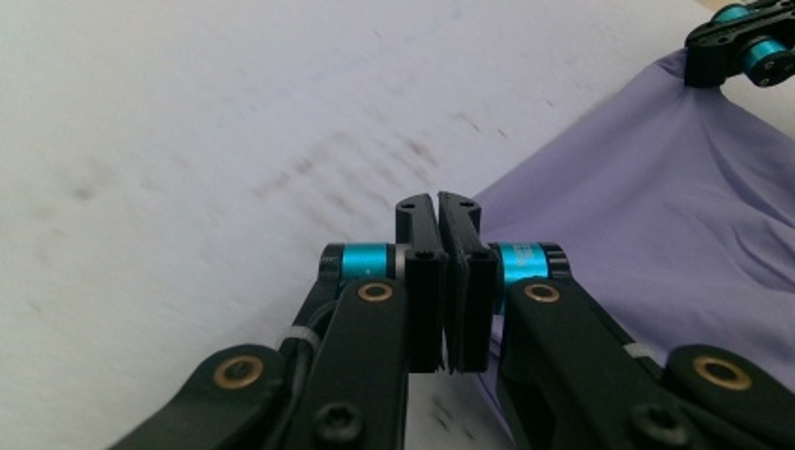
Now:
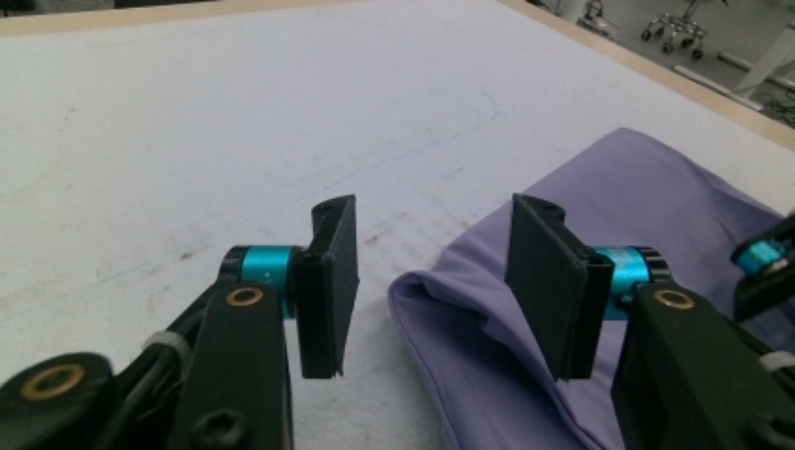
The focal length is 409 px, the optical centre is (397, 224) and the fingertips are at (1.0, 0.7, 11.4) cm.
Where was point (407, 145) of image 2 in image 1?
[352, 53]
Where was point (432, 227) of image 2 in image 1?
[374, 149]
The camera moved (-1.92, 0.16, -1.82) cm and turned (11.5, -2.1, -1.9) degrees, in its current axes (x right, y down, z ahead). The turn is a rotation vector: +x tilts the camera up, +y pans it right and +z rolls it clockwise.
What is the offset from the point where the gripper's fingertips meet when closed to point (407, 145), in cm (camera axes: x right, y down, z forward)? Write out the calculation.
In image 1: (352, 53)
Lens distortion: small
Corrected for the turn = (352, 53) rotated by (-11.5, 2.1, 1.9) degrees = (373, 142)
Disparity in x = 373 - 407 = -34 px
Pixels from centre = 373 - 397 = -24 px
Depth = (focal length · move right - pixels from centre · move ahead) / disparity = (409 · (-1.92) - (-24) · (-1.82)) / (-34) = (-785.28 - 43.68) / (-34) = -828.96 / (-34) = 24.4 cm
Right of the camera = (x - centre x) · depth / focal length = (407 - 397) · 24.4 / 409 = 0.6 cm
Down from the camera = (y - centre y) · depth / focal length = (145 - 224) · 24.4 / 409 = -4.7 cm
From the fingertips = (right, down, depth) - fingertips = (0.6, -4.7, 24.4) - (1.0, 0.7, 11.4) = (-0.4, -5.4, 13.0) cm
Is that point where the fingertips would close? no
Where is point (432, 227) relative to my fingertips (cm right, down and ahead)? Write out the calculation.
In image 1: (374, 149)
Lens distortion: small
Corrected for the turn = (374, 149) rotated by (-11.5, 2.1, 1.9) degrees = (390, 231)
Disparity in x = 390 - 432 = -42 px
Pixels from centre = 390 - 397 = -7 px
Depth = (focal length · move right - pixels from centre · move ahead) / disparity = (409 · (-1.92) - (-7) · (-1.82)) / (-42) = (-785.28 - 12.74) / (-42) = -798.02 / (-42) = 19.0 cm
Right of the camera = (x - centre x) · depth / focal length = (432 - 397) · 19.0 / 409 = 1.6 cm
Down from the camera = (y - centre y) · depth / focal length = (227 - 224) · 19.0 / 409 = 0.1 cm
From the fingertips = (right, down, depth) - fingertips = (1.6, 0.1, 19.0) - (1.0, 0.7, 11.4) = (0.6, -0.6, 7.6) cm
Is that point where the fingertips would close? no
